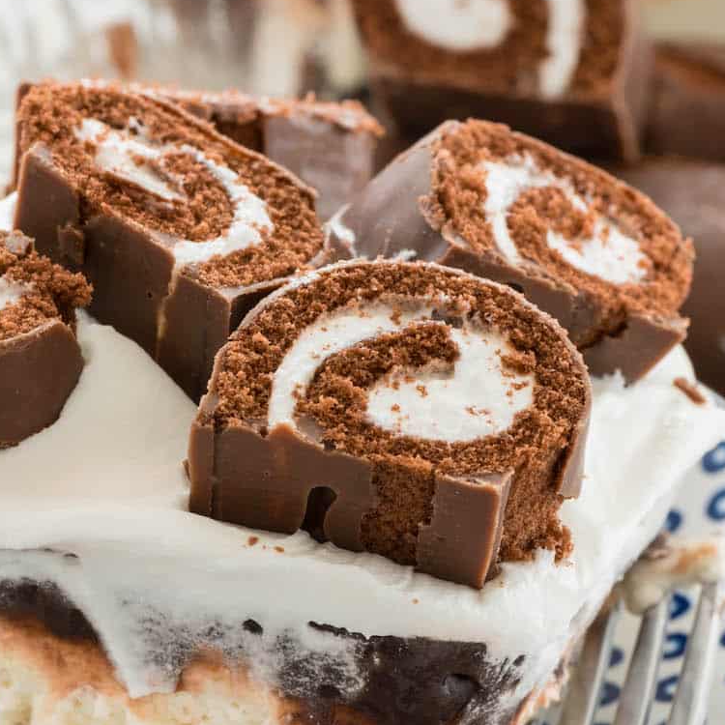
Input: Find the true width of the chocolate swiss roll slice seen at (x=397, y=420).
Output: 4 cm
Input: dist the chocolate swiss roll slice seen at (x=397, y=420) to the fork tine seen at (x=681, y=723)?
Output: 5 cm
